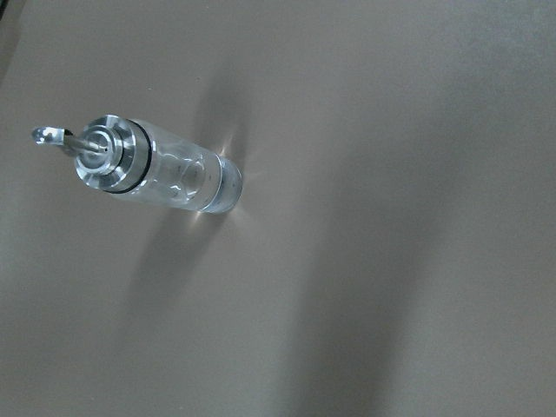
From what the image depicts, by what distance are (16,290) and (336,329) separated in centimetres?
40.0

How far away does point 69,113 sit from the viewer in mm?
490

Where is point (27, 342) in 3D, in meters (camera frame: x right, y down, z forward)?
(-0.307, 0.165, 0.487)

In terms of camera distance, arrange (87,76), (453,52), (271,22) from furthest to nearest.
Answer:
(87,76) > (271,22) > (453,52)

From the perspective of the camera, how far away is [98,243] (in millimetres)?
465

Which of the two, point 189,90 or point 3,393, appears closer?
point 189,90

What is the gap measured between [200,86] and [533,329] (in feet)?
1.284

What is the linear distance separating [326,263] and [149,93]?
276 mm

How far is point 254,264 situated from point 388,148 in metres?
0.172

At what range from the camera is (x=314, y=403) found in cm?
37.9

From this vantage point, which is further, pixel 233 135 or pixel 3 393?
pixel 3 393

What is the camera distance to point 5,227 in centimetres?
51.0

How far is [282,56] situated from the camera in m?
0.411

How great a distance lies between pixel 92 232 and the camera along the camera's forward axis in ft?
1.537

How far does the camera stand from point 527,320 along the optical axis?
1.086 ft

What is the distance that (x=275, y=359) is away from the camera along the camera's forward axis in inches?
15.48

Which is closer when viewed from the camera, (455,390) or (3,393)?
(455,390)

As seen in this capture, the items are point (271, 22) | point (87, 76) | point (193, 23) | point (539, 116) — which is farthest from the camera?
point (87, 76)

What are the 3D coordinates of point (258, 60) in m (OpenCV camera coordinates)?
(-0.022, -0.153, 0.419)

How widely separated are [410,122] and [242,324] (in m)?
0.255

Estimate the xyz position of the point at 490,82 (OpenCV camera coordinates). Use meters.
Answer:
(0.185, -0.110, 0.351)

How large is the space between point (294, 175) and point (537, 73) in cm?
22.8

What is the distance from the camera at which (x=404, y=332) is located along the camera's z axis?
0.359 meters
